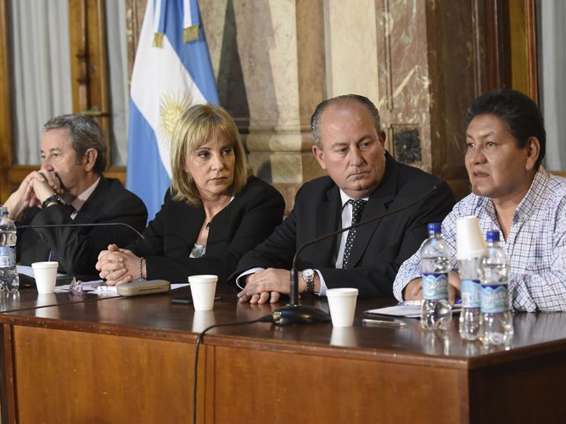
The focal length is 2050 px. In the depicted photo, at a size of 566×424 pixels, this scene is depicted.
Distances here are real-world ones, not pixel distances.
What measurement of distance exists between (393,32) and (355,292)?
4757 millimetres

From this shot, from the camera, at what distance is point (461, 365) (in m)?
4.13

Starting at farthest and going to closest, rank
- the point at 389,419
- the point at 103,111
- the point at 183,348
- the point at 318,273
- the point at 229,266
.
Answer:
the point at 103,111 → the point at 229,266 → the point at 318,273 → the point at 183,348 → the point at 389,419

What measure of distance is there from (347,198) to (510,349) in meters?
2.85

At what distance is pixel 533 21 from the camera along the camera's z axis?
10.00 metres

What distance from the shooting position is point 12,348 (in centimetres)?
616

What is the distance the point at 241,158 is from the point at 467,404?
4035 mm

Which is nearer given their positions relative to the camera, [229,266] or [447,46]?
[229,266]

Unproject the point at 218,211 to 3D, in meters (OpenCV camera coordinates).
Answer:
(-0.26, 0.00, 8.13)

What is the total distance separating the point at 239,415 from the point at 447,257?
84 centimetres

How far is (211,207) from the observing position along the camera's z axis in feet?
26.9

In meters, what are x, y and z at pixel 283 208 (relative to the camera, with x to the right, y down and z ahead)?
(0.00, -0.02, 8.15)

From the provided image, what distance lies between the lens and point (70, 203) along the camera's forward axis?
9064mm

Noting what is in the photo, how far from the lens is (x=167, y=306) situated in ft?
20.6

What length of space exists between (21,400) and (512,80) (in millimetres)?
4668

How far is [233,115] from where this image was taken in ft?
36.8

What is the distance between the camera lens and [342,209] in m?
7.15

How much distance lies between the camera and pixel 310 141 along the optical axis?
10648mm

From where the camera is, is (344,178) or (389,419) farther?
(344,178)

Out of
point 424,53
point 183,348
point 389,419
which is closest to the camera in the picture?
point 389,419

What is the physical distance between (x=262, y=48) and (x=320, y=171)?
0.74 meters

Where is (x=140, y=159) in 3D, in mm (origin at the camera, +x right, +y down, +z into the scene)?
(-790, -289, 11376)

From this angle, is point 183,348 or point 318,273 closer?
point 183,348
